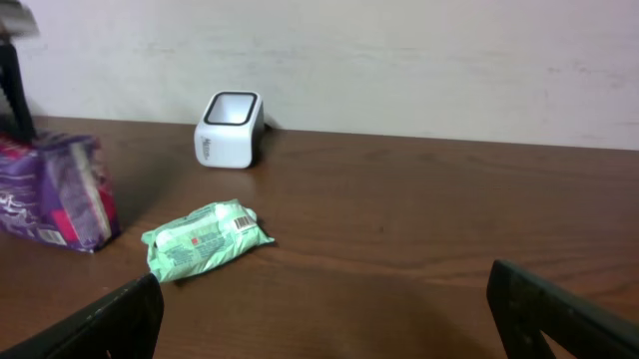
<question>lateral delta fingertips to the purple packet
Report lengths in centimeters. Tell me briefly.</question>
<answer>24.4 centimetres left, approximately.</answer>
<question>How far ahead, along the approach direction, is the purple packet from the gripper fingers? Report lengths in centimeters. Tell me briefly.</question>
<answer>The purple packet: 19.2 centimetres.</answer>
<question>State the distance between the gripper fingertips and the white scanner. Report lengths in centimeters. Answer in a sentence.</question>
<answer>The fingertips are 41.1 centimetres from the white scanner.</answer>
